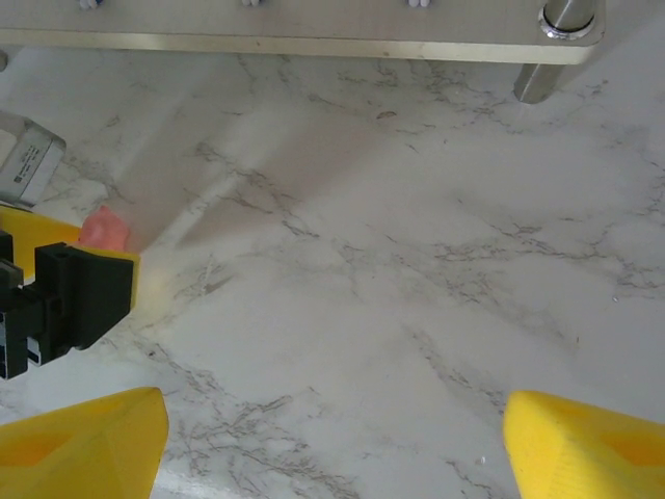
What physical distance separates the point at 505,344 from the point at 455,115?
0.541ft

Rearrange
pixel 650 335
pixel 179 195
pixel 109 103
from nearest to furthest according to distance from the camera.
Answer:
pixel 650 335, pixel 179 195, pixel 109 103

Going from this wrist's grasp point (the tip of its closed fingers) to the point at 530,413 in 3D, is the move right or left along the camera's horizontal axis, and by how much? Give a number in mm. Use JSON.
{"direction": "right", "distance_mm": 39}

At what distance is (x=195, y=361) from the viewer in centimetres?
27.8

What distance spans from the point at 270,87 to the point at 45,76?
8.25 inches

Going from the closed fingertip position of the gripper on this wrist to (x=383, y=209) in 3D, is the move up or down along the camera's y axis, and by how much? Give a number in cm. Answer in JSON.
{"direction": "up", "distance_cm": 6.7}

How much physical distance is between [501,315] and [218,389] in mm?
191

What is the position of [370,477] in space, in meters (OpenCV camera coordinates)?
(0.023, 0.137, 0.247)

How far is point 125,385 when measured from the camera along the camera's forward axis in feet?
0.920

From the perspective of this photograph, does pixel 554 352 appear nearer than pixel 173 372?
Yes

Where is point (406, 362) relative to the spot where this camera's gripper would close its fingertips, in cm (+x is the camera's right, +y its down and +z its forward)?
(4.7, 3.4, 16.8)

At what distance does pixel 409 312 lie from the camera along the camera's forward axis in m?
0.268

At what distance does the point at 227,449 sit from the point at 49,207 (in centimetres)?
23.6

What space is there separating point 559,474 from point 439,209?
0.737 ft

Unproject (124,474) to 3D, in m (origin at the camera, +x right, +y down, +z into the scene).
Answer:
(-0.040, 0.042, 0.077)

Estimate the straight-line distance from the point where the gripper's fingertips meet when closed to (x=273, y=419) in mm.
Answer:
188

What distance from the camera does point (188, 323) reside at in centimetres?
28.6

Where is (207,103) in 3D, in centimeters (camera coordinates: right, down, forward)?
(-10.1, -12.1, 32.9)

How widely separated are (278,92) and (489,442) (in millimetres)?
289

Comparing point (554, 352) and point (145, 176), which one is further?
point (145, 176)

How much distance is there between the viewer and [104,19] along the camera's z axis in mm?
280

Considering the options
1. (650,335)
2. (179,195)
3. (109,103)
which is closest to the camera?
(650,335)

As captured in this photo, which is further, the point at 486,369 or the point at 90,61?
the point at 90,61

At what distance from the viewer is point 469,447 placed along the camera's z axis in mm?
244

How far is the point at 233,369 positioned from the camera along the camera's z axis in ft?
0.898

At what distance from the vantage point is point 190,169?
316 millimetres

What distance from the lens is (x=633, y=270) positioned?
25.7cm
